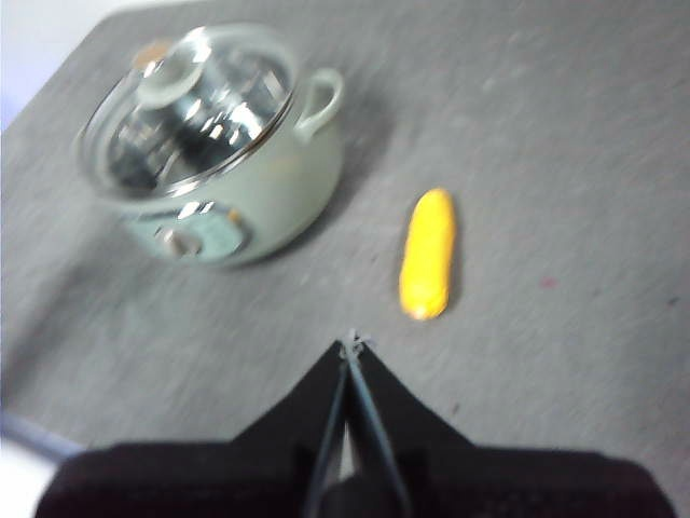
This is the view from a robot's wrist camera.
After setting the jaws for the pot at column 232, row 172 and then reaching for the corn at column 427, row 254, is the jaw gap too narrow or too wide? too wide
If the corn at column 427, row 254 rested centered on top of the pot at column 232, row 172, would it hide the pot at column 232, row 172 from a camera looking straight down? no
